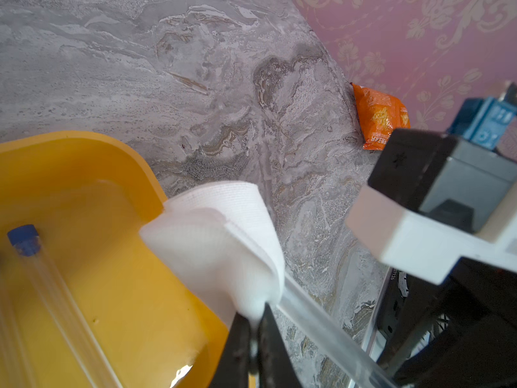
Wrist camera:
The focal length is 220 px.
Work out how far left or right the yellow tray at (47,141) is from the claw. Looks like 13.9 cm to the left.
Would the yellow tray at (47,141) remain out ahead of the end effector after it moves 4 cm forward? Yes
